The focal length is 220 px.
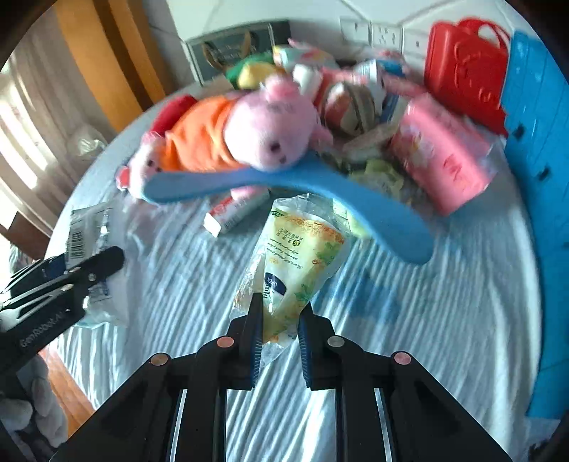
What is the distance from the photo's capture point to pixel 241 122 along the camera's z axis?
19.3cm

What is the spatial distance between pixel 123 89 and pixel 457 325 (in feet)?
3.818

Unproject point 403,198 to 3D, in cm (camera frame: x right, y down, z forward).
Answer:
(15.8, -5.5, 24.6)

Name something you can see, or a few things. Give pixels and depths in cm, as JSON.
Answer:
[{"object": "yellow pouch", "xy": [299, 263], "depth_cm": 9.7}, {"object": "striped cloth", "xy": [409, 338], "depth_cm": 17.1}]

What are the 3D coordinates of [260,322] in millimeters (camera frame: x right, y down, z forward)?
(-8, 35, 90)

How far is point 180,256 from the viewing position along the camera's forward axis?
257 mm

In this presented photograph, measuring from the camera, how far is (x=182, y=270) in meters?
0.247

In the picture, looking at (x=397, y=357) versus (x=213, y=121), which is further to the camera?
(x=213, y=121)

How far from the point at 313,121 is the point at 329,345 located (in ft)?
0.694

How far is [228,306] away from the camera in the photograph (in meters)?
0.219

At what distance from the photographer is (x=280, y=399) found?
6.49 inches

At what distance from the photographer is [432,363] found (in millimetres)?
151

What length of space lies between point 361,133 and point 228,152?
17.5cm

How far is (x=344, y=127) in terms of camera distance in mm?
256

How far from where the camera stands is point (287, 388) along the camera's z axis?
169 mm

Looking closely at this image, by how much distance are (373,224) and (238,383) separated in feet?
0.536

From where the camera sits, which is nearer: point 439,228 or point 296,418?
point 296,418
